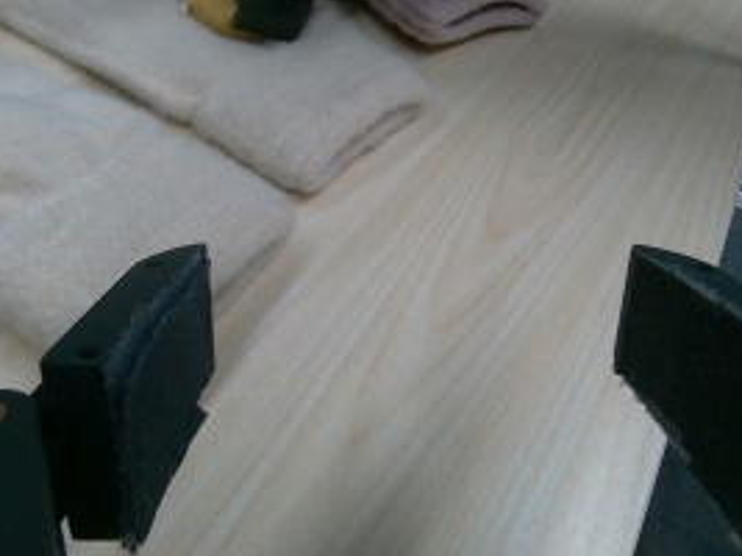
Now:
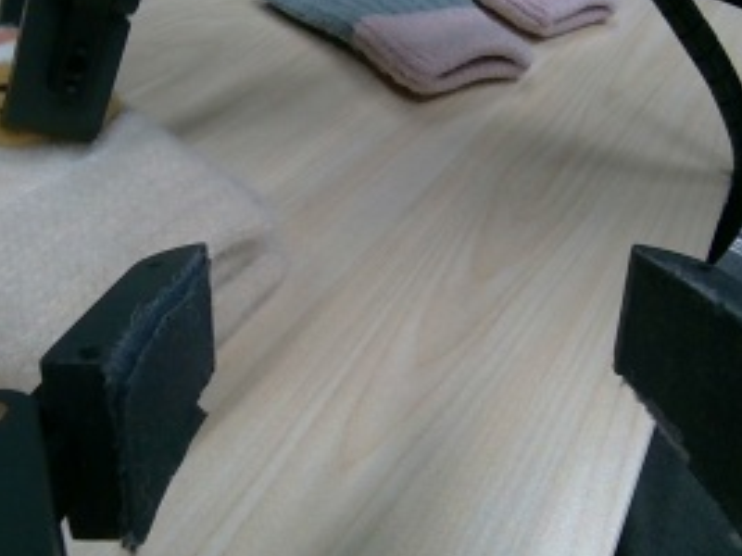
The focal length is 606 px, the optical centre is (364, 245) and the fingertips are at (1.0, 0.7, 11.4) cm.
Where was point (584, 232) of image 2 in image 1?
[605, 187]
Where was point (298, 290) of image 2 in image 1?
[305, 252]
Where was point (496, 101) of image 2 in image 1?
[509, 50]
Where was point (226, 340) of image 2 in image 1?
[229, 306]
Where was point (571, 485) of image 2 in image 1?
[596, 453]
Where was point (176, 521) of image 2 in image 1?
[182, 498]
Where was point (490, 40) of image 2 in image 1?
out of view
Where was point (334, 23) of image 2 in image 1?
out of view
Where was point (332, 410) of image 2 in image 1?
[343, 378]
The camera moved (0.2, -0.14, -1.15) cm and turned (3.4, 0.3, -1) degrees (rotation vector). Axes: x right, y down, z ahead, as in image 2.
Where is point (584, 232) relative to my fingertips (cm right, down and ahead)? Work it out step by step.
Same point in image 1: (605, 187)
Lens distortion: small
Without the rotation = (605, 187) rotated by (-3.4, -0.3, 1) degrees = (601, 227)
Shift in x = 601 − 584 = 17 px
Pixels from centre = 601 − 364 = 237 px
Depth = (focal length × move right − pixels from centre × move ahead) / shift = (606 × 0.2 − 237 × (-1.15)) / 17 = (121.2 − (-272.55)) / 17 = 393.75 / 17 = 23.2 cm
Right of the camera = (x − centre x) × depth / focal length = (584 − 364) × 23.2 / 606 = 8.4 cm
Down from the camera = (y − centre y) × depth / focal length = (232 − 245) × 23.2 / 606 = -0.5 cm
From the fingertips = (right, down, depth) − fingertips = (8.4, -0.5, 23.2) − (1.0, 0.7, 11.4) = (7.4, -1.2, 11.8) cm
Between the fingers? no
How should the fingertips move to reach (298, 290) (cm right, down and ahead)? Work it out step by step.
Same point in image 1: (305, 252)
Lens distortion: small
Without the rotation = (305, 252) rotated by (-3.4, -0.3, 1) degrees = (301, 287)
Shift in x = 301 − 298 = 3 px, too small to triangulate
Depth by eye ≈ 19.4 cm
Right of the camera = (x − centre x) × depth / focal length = (298 − 364) × 19.4 / 606 = -2.1 cm
Down from the camera = (y − centre y) × depth / focal length = (290 − 245) × 19.4 / 606 = 1.4 cm
From the fingertips = (right, down, depth) − fingertips = (-2.1, 1.4, 19.4) − (1.0, 0.7, 11.4) = (-3.1, 0.7, 8.0) cm
Between the fingers? no
